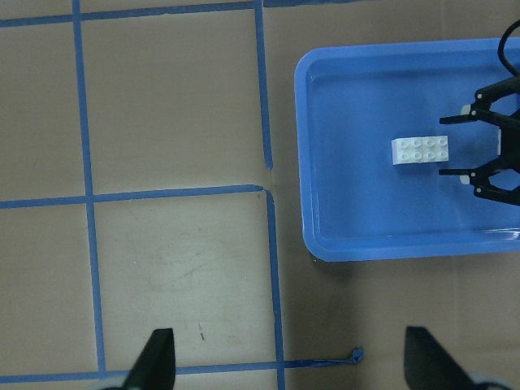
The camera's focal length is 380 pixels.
What lateral and vertical jog brings the TCP onto the line toward the blue tray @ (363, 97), in m? -> right: 0.121 meters; up: 0.152 meters
Distance from the jaw tips to the blue tray along the approach axis, in m? -> 0.351 meters
